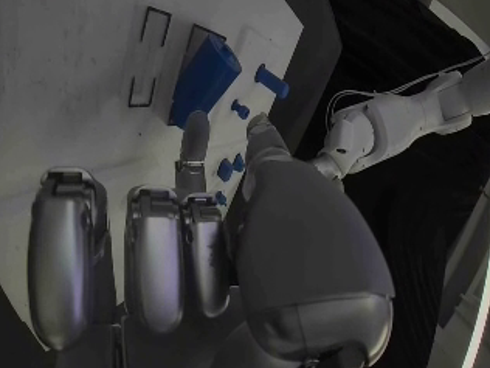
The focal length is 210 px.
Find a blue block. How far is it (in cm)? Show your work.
Location: (216, 67)
Edge pixels: (184, 72), (219, 97)
Span in pixels = sqrt((219 - 184)**2 + (97 - 72)**2) = 43 px
Actual span ~ 3.1 cm
Distance from the camera = focal length * actual span / span in pixels = 210 * 3.1 / 43 = 15.1 cm
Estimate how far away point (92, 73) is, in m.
0.11
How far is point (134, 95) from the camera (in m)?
0.13
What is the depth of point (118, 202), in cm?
16.7
